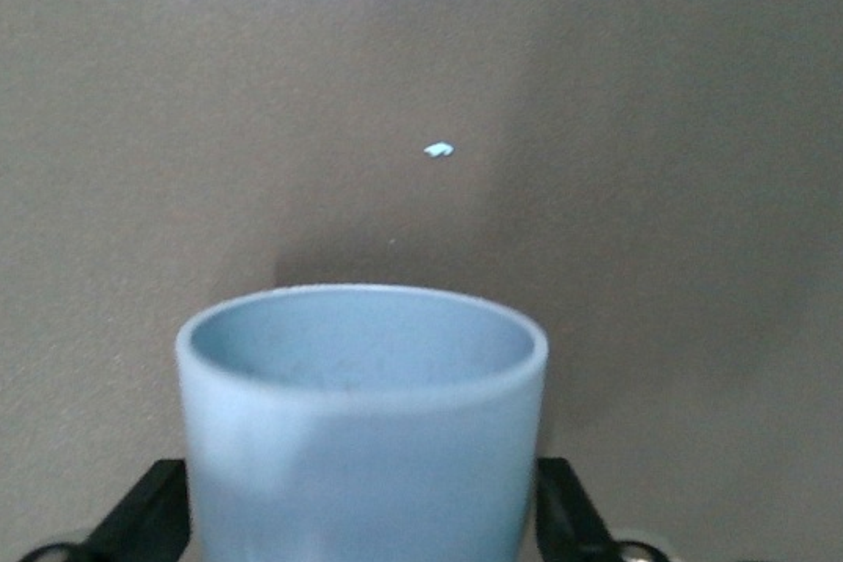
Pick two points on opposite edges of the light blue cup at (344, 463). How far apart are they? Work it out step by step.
Real span ≈ 7.1 cm
Endpoints: (189, 463), (531, 463)
Apparent span = 531 − 189 = 342 px
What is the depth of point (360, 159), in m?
0.166
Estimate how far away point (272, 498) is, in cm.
10.8
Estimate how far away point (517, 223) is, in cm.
17.1
